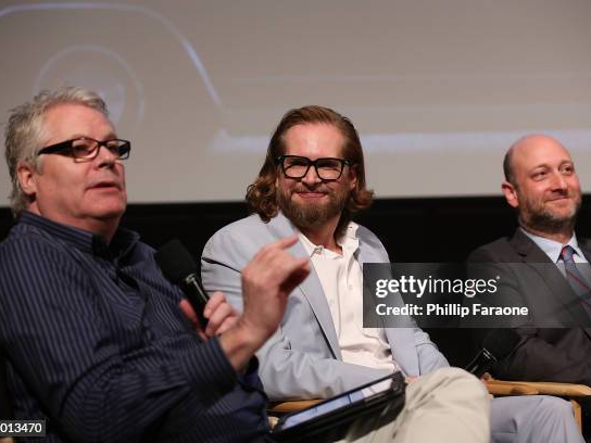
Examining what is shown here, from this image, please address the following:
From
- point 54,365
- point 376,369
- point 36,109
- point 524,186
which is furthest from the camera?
point 524,186

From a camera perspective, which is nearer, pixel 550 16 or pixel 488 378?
pixel 488 378

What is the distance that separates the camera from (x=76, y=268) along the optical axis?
5.71 ft

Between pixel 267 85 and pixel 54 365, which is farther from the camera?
pixel 267 85

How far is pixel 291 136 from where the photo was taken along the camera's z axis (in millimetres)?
2975

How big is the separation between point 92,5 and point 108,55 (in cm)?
27

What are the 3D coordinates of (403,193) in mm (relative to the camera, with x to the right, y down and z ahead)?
(549, -141, 4175)

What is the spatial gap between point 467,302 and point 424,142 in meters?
1.12

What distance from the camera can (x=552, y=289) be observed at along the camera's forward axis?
323 centimetres

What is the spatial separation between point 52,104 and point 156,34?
222cm

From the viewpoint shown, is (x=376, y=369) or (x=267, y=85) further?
(x=267, y=85)

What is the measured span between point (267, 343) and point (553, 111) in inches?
88.7

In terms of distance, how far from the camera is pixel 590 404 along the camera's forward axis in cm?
291

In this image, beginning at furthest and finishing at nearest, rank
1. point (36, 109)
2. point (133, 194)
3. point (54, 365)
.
point (133, 194) > point (36, 109) > point (54, 365)

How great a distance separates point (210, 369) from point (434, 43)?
9.77 ft

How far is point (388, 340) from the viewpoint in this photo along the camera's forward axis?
2.87 meters

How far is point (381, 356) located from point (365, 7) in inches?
79.3

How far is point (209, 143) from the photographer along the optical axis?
413cm

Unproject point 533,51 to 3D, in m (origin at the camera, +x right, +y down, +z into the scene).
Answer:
(1.21, -0.86, 4.15)

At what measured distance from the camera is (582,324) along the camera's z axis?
3160 mm

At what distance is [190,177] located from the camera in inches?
162

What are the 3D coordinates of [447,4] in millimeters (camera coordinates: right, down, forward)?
(768, -1098, 4161)

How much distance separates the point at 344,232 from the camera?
10.1ft
